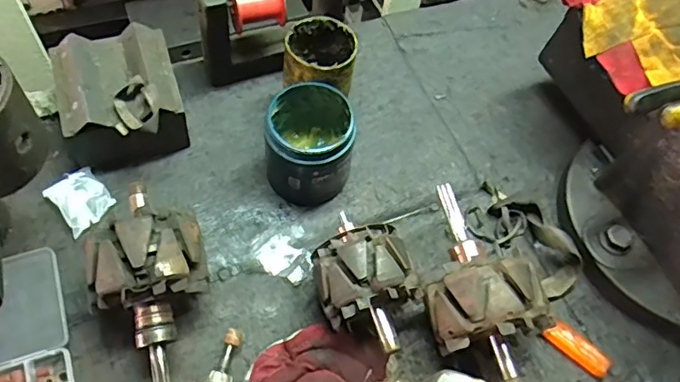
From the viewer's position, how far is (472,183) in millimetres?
635

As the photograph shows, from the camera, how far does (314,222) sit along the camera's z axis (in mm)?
588

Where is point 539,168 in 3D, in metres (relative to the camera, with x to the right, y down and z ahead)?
(0.238, -0.028, 0.658)

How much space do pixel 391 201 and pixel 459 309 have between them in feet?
0.566

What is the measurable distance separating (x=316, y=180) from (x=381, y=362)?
7.29 inches

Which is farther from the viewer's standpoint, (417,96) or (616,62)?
(417,96)

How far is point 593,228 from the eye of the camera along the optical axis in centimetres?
57.3

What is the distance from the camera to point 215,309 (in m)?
0.532

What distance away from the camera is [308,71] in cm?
55.3

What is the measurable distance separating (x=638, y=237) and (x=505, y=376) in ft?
0.713

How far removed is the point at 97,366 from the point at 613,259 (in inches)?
20.09

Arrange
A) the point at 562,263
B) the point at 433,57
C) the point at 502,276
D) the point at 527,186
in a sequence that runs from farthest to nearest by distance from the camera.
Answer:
1. the point at 433,57
2. the point at 527,186
3. the point at 562,263
4. the point at 502,276

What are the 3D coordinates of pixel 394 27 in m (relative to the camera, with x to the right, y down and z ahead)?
(0.076, -0.228, 0.750)

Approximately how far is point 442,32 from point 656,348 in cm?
45.7

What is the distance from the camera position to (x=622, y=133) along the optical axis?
55.8cm

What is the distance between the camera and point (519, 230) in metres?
0.602

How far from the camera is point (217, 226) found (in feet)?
1.867

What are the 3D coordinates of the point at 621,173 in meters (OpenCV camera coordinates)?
(0.289, -0.018, 0.569)

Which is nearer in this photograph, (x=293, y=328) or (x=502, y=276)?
(x=502, y=276)

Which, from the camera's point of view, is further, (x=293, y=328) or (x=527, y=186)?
(x=527, y=186)

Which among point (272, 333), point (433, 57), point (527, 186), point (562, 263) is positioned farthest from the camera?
point (433, 57)

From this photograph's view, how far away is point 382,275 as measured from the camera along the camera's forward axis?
47.0 cm

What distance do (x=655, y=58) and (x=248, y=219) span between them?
431 millimetres
